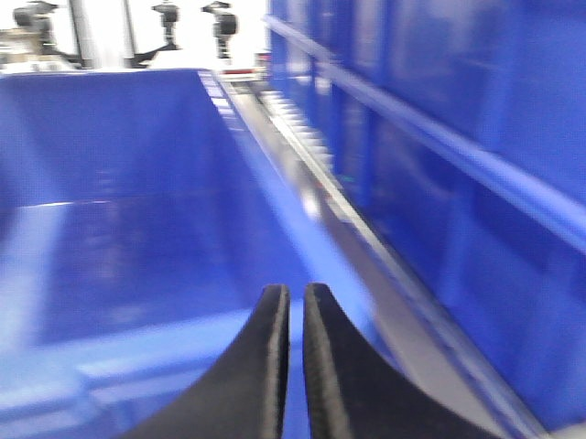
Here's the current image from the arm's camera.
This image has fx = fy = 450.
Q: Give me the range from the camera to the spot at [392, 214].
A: 20.4in from the camera.
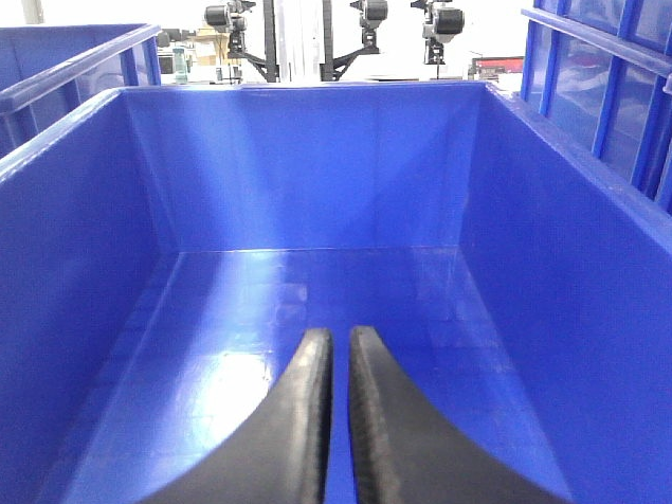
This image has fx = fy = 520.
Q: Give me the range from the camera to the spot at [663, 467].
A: 8.8in from the camera.
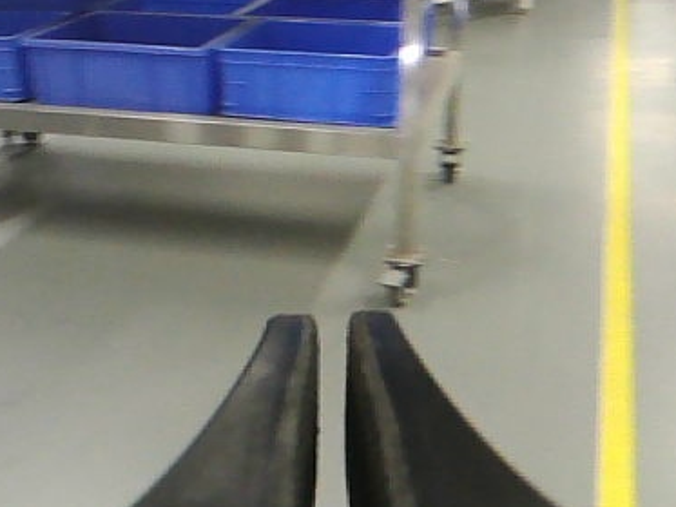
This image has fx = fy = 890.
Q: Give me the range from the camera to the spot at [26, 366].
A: 61.7in from the camera.
